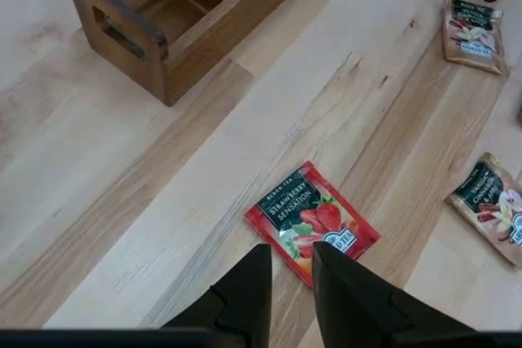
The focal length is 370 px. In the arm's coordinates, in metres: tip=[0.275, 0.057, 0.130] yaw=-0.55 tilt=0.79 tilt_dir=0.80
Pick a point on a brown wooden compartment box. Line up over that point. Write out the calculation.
Brown wooden compartment box: pixel (144, 47)
Spot straight below the gripper: (232, 311)
Error right in the picture ~ -0.067 m
Error up in the picture ~ 0.148 m
Picture right, in the arm's axes = (cos(yaw), sin(yaw)) = (cos(-0.55), sin(-0.55)) = (0.853, -0.523)
Picture up, in the arm's axes = (-sin(yaw), cos(yaw)) = (0.523, 0.853)
Move = error right * picture right + error up * picture up = -0.067 * (0.853, -0.523) + 0.148 * (0.523, 0.853) = (0.020, 0.161) m
New position = tip + move = (0.275, 0.057) + (0.020, 0.161) = (0.295, 0.218) m
Length of the move = sqrt(0.020**2 + 0.161**2) = 0.162 m
Already lined up (within 0.02 m)? 0.162 >= 0.02, so no
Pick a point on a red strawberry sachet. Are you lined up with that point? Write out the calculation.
Red strawberry sachet: pixel (302, 215)
Spot straight below the gripper: (232, 311)
Error right in the picture ~ 0.045 m
Error up in the picture ~ 0.064 m
Picture right, in the arm's axes = (cos(yaw), sin(yaw)) = (cos(-0.55), sin(-0.55)) = (0.853, -0.523)
Picture up, in the arm's axes = (-sin(yaw), cos(yaw)) = (0.523, 0.853)
Move = error right * picture right + error up * picture up = 0.045 * (0.853, -0.523) + 0.064 * (0.523, 0.853) = (0.072, 0.031) m
New position = tip + move = (0.275, 0.057) + (0.072, 0.031) = (0.347, 0.088) m
Length of the move = sqrt(0.072**2 + 0.031**2) = 0.078 m
Lined up (within 0.02 m)? 0.078 >= 0.02, so no
